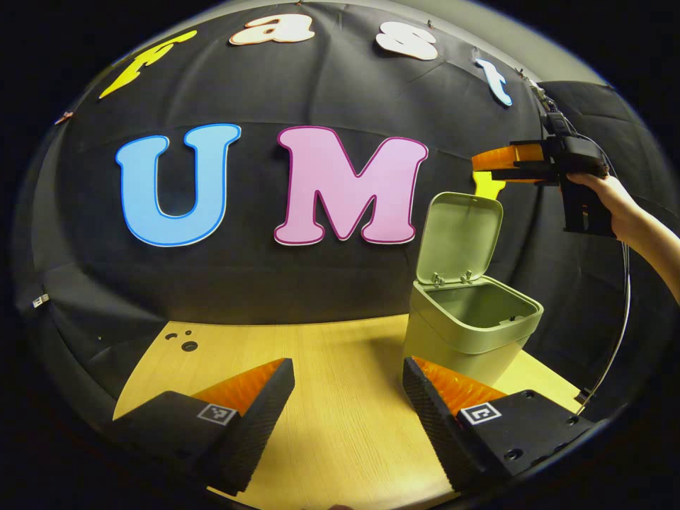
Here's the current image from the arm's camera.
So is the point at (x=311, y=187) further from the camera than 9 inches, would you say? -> Yes
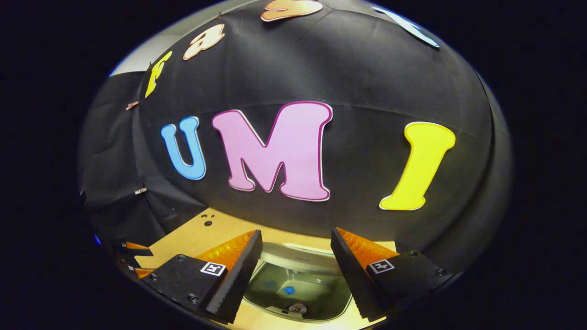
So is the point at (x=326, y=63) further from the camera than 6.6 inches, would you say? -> Yes
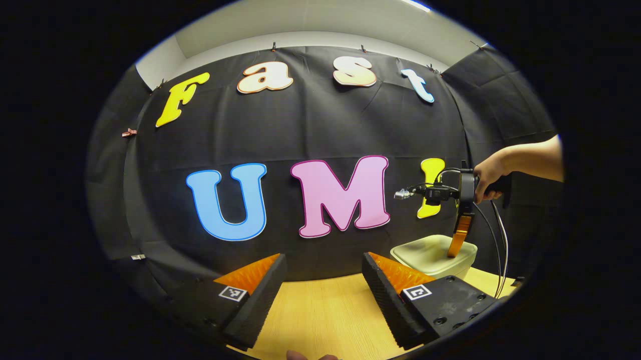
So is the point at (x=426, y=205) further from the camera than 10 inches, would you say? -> Yes
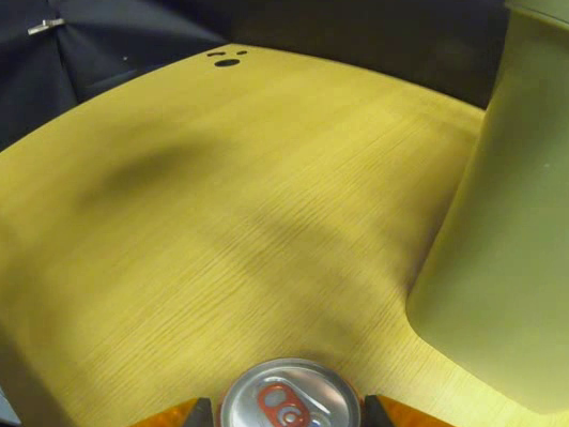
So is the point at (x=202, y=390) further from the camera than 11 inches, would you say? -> No
